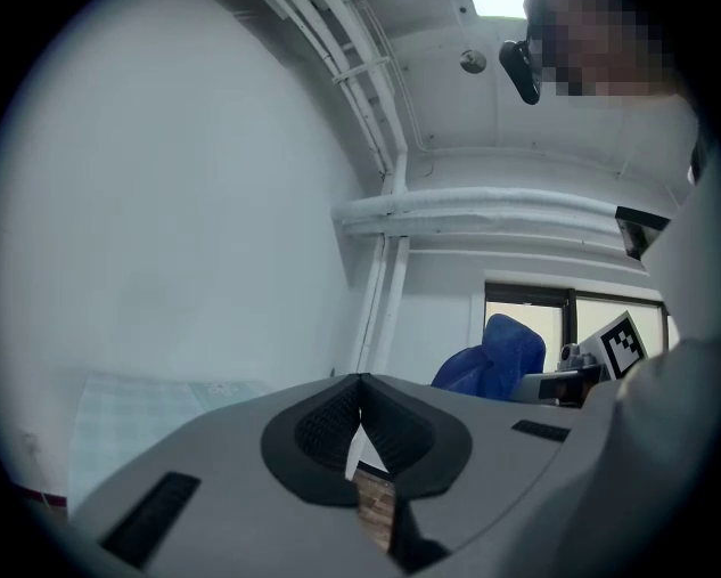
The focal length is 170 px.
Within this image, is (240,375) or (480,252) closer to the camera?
(240,375)

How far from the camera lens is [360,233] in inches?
55.64

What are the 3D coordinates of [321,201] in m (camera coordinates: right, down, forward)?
(-0.286, -0.651, 1.175)

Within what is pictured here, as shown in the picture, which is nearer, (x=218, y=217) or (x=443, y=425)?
(x=443, y=425)

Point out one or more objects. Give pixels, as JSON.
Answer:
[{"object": "blue cloth", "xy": [492, 360]}]

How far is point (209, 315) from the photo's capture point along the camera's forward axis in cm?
60.2

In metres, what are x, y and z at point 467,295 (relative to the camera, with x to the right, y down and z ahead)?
(0.814, 0.051, 1.187)

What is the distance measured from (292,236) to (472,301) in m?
1.334

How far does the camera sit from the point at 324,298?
1.304 m

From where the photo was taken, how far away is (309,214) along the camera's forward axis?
1.086 meters

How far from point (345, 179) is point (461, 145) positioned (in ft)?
4.707

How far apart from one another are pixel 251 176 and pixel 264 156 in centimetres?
15.7

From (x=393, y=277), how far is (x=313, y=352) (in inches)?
32.48

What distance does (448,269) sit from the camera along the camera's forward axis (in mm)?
1307

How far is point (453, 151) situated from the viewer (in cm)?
143.9

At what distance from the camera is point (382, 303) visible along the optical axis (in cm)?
128.2

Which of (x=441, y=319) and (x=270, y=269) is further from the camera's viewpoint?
(x=441, y=319)

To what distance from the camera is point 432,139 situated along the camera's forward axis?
1.515m
